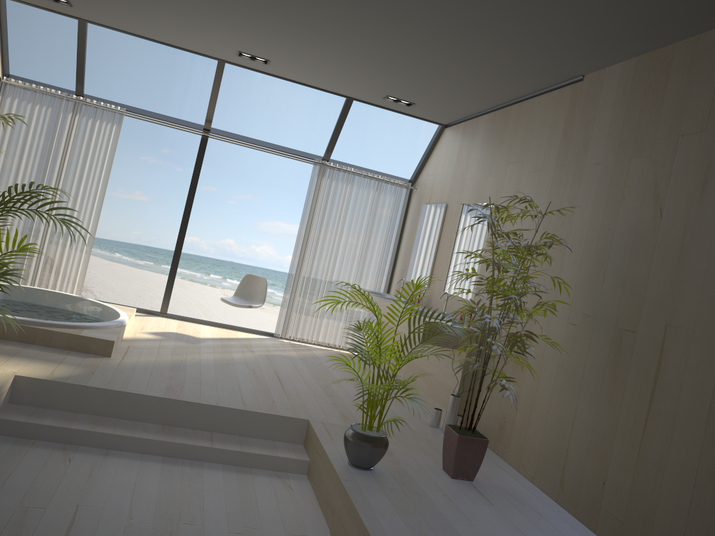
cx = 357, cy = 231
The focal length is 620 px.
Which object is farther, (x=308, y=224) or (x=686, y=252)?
(x=308, y=224)

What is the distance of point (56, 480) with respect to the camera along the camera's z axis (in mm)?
3079

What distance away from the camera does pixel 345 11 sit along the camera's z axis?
13.8 feet

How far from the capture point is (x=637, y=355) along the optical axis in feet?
10.8

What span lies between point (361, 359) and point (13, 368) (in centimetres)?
225

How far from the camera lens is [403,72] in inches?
208

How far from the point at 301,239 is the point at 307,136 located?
10.7m

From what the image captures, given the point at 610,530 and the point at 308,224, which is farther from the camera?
the point at 308,224

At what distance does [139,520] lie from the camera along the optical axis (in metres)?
2.87

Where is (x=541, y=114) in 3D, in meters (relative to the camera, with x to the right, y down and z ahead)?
(1.44, -0.91, 4.85)

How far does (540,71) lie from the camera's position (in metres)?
4.51

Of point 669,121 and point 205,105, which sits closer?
point 669,121

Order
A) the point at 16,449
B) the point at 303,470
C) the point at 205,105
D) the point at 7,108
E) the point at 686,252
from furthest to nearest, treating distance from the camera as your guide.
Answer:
the point at 205,105 → the point at 7,108 → the point at 303,470 → the point at 16,449 → the point at 686,252

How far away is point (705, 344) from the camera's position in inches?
113

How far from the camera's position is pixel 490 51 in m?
4.33

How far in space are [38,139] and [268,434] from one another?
13.6ft

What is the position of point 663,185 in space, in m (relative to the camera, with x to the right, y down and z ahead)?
(1.67, -0.25, 3.38)

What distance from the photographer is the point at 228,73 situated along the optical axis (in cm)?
1689

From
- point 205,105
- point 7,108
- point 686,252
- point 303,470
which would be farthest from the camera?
point 205,105

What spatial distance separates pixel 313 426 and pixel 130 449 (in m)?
1.12

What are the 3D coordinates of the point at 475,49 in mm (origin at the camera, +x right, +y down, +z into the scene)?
(830, -1283, 4361)

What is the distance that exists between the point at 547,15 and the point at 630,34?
495 mm

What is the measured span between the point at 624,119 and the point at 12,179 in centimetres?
573
